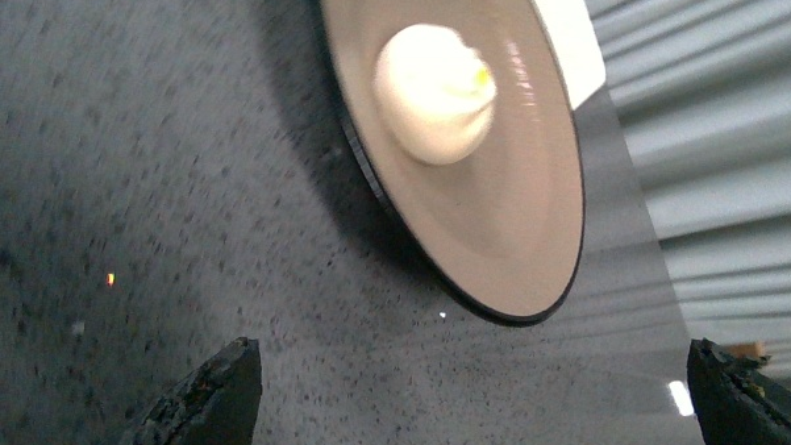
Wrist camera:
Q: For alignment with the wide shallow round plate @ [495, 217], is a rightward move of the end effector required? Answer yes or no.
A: Yes
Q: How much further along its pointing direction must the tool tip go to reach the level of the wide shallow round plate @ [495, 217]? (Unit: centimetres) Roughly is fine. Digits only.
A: 17
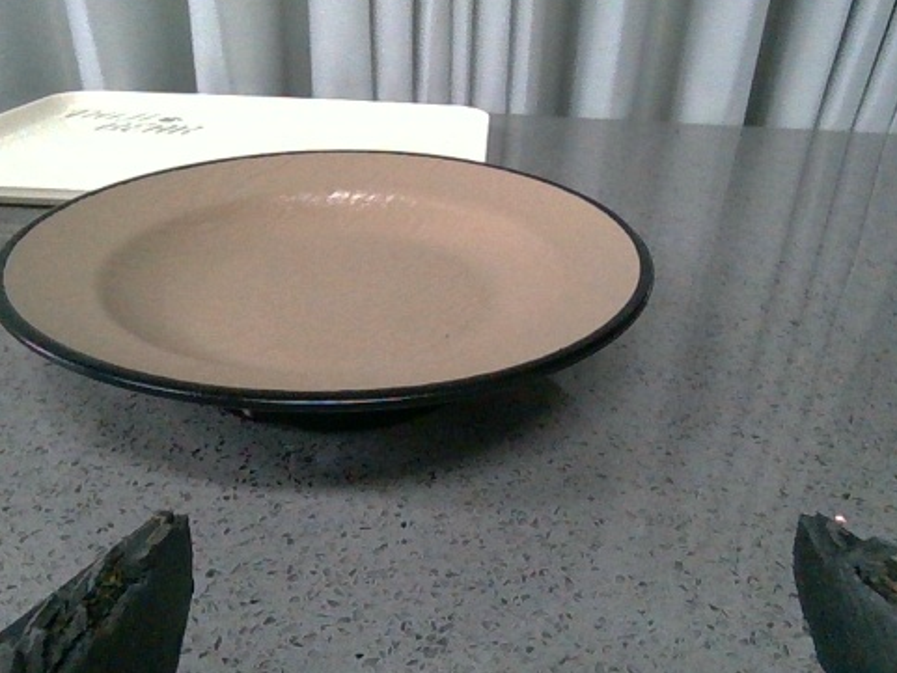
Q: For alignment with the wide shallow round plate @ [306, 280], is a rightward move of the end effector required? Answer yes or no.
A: No
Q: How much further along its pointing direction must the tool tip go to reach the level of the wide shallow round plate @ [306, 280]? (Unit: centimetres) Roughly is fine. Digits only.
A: 21
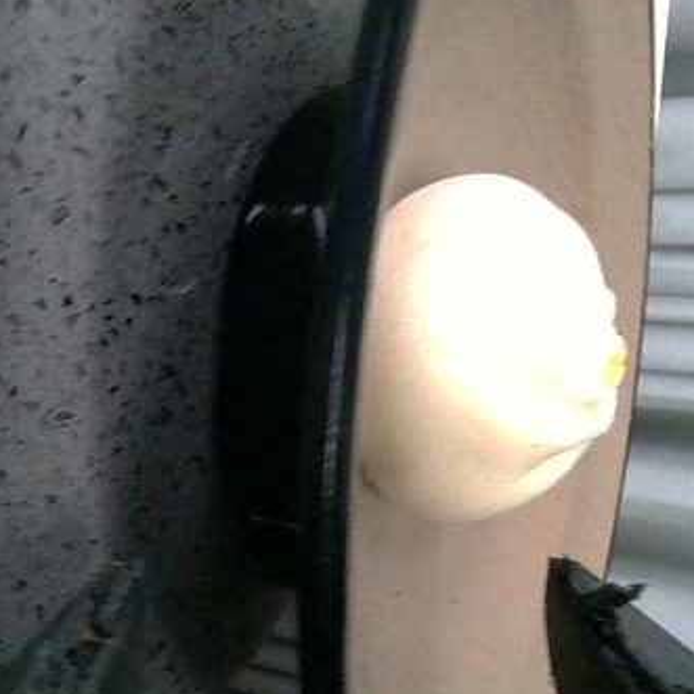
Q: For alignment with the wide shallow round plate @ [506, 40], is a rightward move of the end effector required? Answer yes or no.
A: Yes
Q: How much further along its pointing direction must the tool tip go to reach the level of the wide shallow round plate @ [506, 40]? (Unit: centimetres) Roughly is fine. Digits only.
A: 12
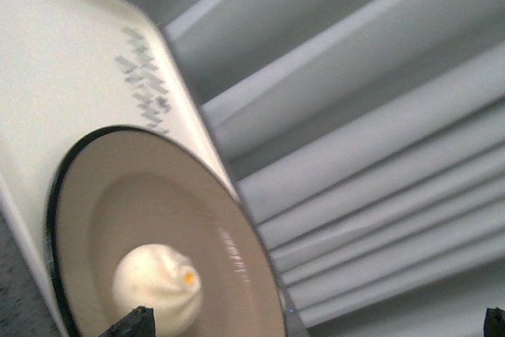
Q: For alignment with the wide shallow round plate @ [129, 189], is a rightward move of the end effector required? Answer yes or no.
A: No
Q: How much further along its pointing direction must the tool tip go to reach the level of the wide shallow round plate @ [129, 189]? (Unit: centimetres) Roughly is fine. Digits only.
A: 18
